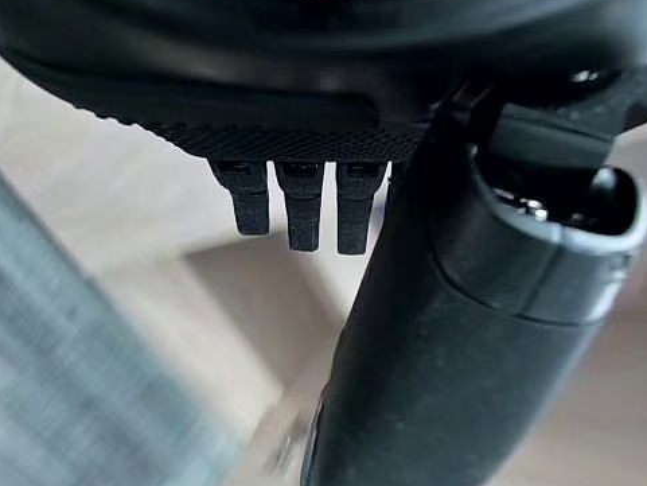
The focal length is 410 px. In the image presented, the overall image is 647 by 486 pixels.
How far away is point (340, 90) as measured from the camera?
55 mm

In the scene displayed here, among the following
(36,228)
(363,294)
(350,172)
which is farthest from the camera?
(36,228)

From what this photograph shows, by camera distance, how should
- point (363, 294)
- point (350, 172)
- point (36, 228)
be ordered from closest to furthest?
1. point (363, 294)
2. point (350, 172)
3. point (36, 228)

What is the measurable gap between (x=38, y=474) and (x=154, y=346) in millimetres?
207

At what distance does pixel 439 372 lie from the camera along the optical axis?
62 mm

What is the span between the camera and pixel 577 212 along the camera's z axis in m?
0.056

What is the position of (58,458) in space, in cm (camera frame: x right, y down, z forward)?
(-36.5, 29.7, 59.5)

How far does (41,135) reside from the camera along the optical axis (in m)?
0.483

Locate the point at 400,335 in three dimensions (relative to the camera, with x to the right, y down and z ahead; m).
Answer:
(0.012, 0.014, 0.061)

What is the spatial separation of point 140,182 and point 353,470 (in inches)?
17.98

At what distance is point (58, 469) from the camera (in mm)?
594

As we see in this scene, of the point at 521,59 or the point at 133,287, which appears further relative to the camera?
the point at 133,287

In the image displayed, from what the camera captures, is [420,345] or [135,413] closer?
[420,345]

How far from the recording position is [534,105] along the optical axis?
51 mm

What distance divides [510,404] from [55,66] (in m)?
0.080

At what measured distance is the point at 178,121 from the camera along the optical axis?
6.4 centimetres

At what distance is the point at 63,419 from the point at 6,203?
30.8 cm

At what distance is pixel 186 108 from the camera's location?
0.060 meters

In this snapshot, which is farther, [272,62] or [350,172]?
[350,172]

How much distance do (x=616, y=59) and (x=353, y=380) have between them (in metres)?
0.059

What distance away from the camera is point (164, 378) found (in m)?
0.712

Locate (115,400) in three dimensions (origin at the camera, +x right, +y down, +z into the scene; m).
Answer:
(-0.318, 0.241, 0.656)

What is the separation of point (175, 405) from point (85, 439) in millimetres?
138
